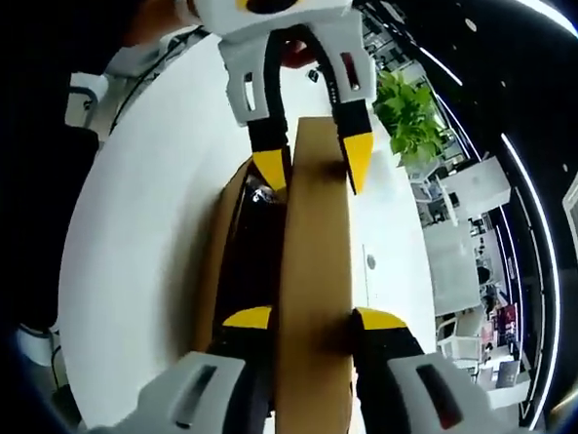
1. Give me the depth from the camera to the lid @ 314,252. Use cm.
12 centimeters
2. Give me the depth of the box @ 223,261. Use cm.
20 centimeters
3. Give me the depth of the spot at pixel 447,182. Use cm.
398 centimeters
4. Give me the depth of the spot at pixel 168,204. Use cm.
24 centimeters
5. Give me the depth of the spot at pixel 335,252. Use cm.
12 centimeters
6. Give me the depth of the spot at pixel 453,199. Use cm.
378 centimeters
